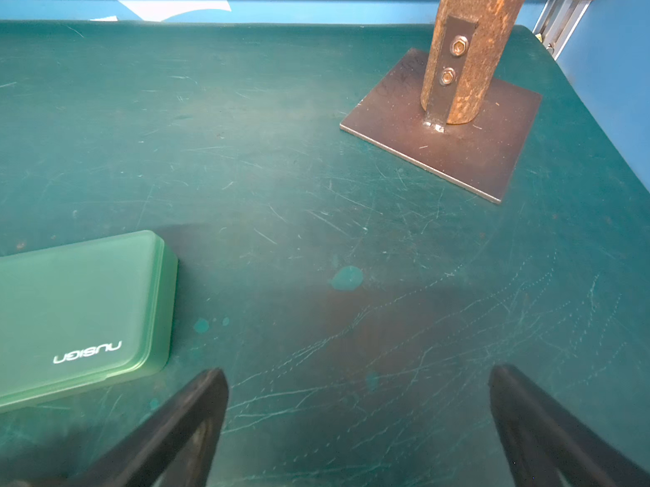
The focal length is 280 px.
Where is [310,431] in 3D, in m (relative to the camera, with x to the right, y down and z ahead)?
(-0.006, 0.086, 0.143)

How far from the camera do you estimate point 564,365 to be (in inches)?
5.83

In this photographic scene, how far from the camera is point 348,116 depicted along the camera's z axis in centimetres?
25.0

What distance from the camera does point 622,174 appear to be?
20.8cm

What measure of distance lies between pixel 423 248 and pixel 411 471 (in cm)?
11.4

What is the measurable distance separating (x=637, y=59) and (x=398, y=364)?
1.231 feet

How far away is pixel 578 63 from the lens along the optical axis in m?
0.314

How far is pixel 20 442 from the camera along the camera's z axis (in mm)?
149

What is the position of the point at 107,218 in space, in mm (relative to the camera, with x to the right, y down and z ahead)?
(-150, -17, 210)

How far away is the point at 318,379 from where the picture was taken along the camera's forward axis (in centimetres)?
15.4

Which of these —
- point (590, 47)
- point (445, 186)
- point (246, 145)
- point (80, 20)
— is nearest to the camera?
point (445, 186)

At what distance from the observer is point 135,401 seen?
0.505 feet

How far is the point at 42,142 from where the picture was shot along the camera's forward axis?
0.249 m

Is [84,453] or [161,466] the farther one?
[84,453]

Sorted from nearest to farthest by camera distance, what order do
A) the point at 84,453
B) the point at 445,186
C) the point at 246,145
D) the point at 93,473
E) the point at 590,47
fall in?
the point at 93,473, the point at 84,453, the point at 445,186, the point at 246,145, the point at 590,47

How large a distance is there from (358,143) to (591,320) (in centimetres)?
20.0

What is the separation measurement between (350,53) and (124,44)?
0.250 m

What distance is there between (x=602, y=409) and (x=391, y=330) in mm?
116

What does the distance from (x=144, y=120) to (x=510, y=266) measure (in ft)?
1.038

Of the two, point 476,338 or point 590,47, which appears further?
point 590,47

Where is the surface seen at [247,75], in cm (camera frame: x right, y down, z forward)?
(-7.7, -16.1, 28.9)

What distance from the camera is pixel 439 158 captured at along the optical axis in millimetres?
221

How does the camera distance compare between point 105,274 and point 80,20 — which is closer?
point 105,274
